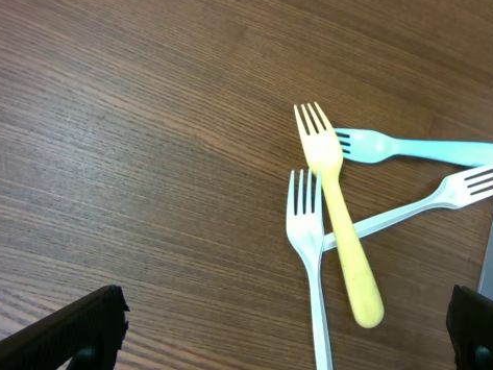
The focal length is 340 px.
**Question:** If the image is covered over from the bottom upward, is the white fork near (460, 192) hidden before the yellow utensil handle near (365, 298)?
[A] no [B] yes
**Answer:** [A] no

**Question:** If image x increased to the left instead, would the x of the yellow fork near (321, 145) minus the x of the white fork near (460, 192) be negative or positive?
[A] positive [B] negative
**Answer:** [A] positive

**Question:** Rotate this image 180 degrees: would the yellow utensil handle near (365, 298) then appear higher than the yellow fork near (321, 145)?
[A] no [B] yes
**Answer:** [B] yes

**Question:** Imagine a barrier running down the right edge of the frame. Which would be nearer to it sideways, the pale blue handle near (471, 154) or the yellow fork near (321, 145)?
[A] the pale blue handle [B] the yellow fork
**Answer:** [A] the pale blue handle

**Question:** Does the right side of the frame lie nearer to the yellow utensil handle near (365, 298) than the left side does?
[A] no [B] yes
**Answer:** [B] yes

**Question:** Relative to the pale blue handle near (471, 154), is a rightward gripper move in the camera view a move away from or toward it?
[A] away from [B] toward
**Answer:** [B] toward

